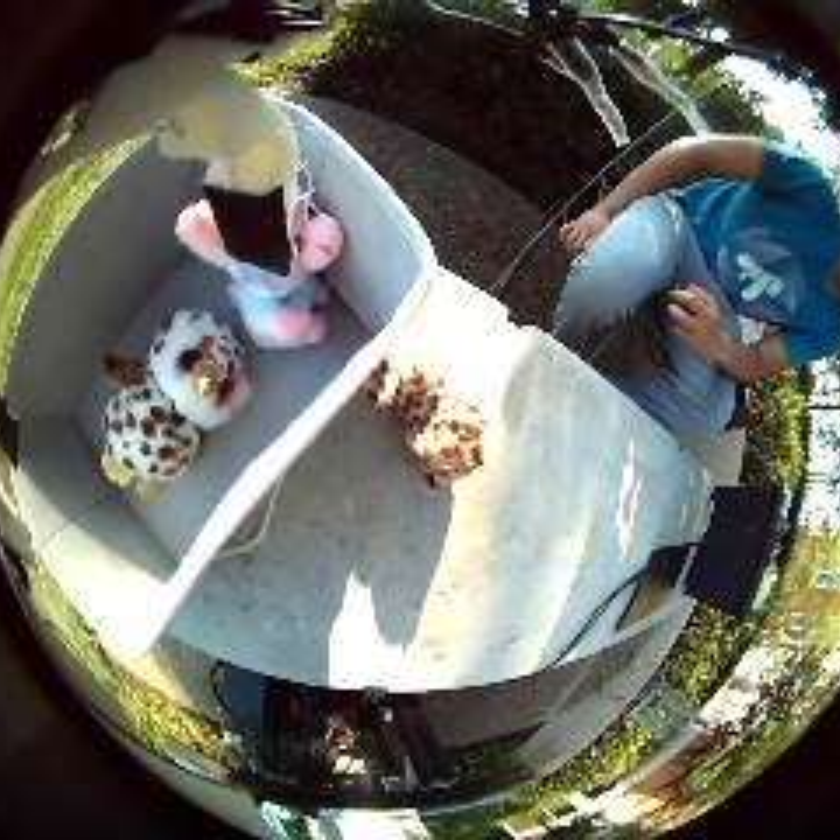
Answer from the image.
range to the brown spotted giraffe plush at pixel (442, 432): 22.6 centimetres
